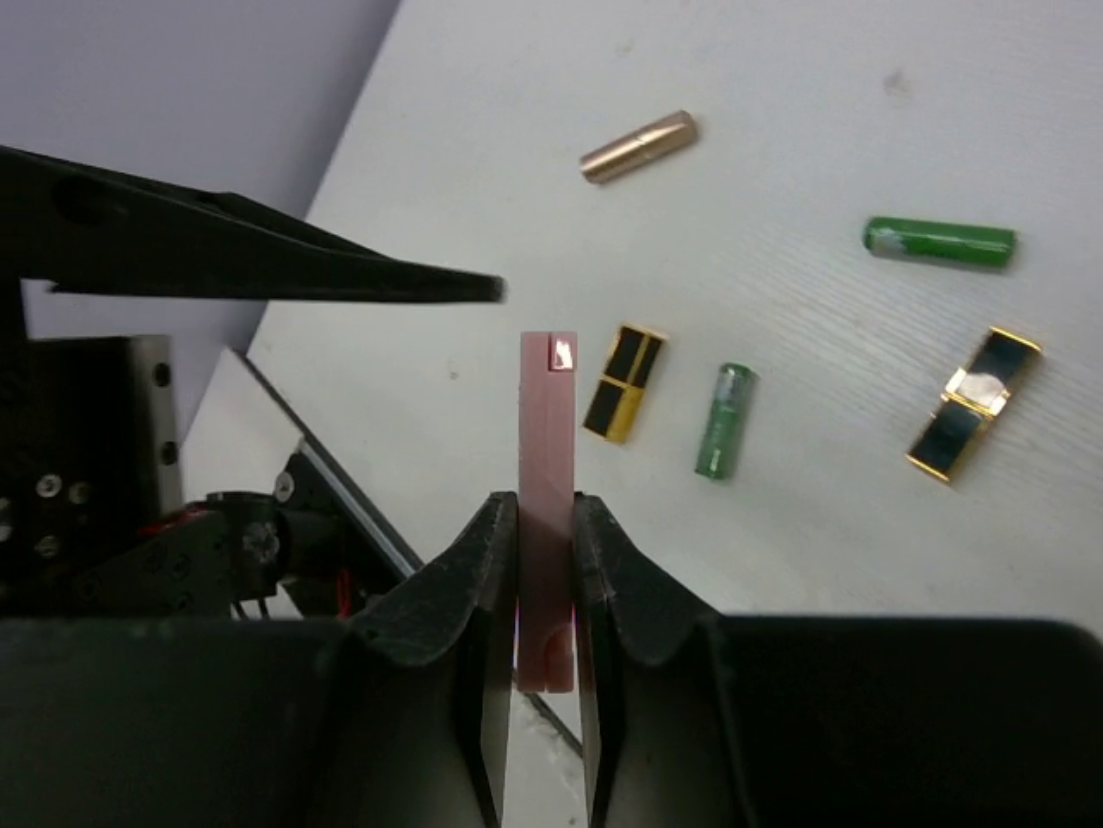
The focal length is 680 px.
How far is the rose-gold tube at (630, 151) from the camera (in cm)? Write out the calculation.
Real size: about 8.2 cm
Opposite edges: (584, 174), (694, 122)
Size in the image = sqrt((694 - 584)^2 + (174 - 122)^2) = 122 px
Distance = focal length * real size / size in the image = 680 * 8.2 / 122 = 45.7 cm
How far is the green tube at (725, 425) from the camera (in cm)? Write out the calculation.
Real size: about 6.8 cm
Opposite edges: (712, 478), (741, 364)
Size in the image = sqrt((741 - 712)^2 + (478 - 364)^2) = 118 px
Distance = focal length * real size / size in the image = 680 * 6.8 / 118 = 39.2 cm
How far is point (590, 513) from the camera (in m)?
0.127
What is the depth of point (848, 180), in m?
0.383
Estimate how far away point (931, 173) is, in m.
0.358
